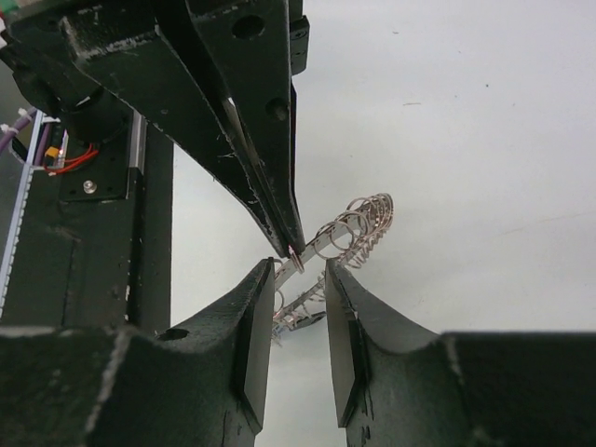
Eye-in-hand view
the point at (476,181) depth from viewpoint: 44.6 centimetres.
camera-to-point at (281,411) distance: 33.2 centimetres.
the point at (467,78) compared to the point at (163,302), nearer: The point at (163,302).
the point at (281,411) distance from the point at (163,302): 15.7 centimetres.
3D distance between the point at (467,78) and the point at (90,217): 52.1 centimetres.
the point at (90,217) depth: 39.2 centimetres.
